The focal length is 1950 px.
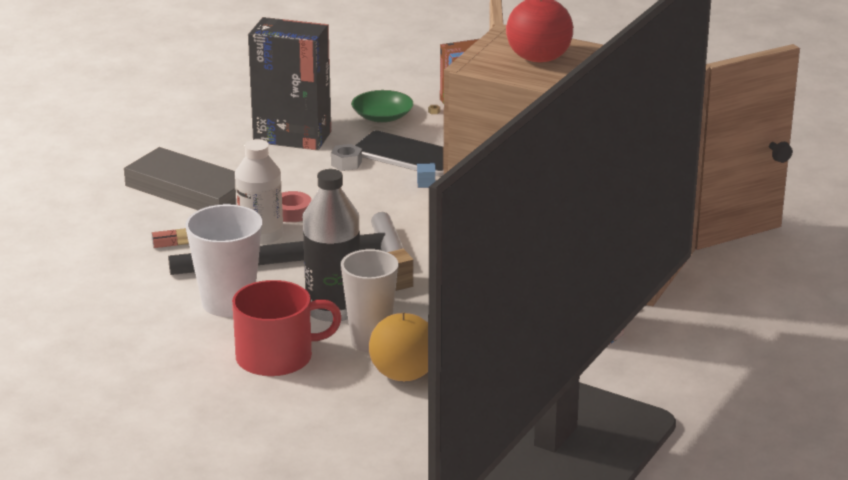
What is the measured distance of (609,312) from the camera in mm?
2113

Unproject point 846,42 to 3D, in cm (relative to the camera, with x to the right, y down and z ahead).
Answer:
(66.3, -31.0, 306.2)

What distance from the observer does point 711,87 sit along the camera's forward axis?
2.382m

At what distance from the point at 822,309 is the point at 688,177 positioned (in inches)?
11.22

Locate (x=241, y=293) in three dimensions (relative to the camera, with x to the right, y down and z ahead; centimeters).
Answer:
(-21.2, 6.2, 227.1)

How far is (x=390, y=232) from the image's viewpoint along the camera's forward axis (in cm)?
248.7

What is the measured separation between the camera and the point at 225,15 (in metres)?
3.153

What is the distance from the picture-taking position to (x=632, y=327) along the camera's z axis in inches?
92.18

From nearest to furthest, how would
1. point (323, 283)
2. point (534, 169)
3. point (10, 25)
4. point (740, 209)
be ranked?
point (534, 169)
point (323, 283)
point (740, 209)
point (10, 25)

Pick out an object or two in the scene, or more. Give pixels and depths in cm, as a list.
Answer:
- bottle (329,242): 229.7 cm

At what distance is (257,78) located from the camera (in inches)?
106.64

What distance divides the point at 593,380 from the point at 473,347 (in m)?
0.451

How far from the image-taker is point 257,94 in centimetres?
272.1

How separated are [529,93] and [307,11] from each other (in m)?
0.926

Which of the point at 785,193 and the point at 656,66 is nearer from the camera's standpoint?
the point at 656,66

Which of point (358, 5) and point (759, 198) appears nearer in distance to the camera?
point (759, 198)

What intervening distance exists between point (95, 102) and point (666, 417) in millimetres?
1110

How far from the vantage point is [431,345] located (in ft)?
5.750
